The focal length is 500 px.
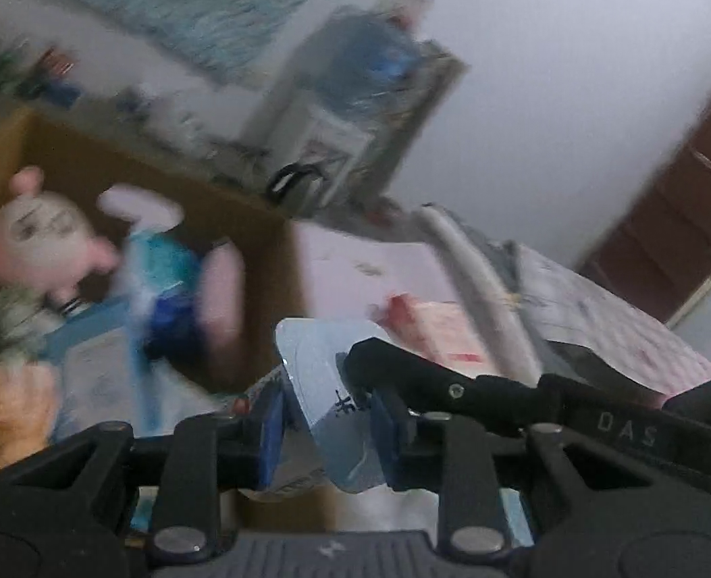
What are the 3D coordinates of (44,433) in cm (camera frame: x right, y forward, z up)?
(-20.1, 27.3, -9.6)

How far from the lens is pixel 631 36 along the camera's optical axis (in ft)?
6.738

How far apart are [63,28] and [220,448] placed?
1896mm

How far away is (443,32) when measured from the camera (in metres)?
1.836

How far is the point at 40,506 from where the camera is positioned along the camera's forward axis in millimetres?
61

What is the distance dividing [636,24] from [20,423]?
9.165ft

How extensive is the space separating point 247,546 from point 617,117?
9.531ft

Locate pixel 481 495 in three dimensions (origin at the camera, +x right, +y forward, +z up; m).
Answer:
(0.020, 0.073, -0.032)

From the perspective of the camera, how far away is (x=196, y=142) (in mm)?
1713

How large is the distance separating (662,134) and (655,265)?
80.9 centimetres

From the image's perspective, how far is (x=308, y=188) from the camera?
5.564 ft

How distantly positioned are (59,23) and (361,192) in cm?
139.6

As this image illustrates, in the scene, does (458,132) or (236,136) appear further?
(458,132)

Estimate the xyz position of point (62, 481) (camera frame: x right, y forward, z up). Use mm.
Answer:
(-52, 74, -35)

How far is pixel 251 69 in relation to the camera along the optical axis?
175.3cm

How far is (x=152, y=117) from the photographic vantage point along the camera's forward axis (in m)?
1.626

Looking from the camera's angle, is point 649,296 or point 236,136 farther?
point 649,296

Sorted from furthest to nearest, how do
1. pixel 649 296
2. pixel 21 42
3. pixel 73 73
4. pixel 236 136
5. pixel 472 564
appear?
pixel 649 296 → pixel 236 136 → pixel 73 73 → pixel 21 42 → pixel 472 564

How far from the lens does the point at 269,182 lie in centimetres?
170.3

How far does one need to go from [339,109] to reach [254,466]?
1.800m

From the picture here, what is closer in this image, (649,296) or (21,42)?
(21,42)

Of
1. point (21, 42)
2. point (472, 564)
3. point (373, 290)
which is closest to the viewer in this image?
point (472, 564)

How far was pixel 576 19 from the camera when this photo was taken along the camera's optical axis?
1928mm
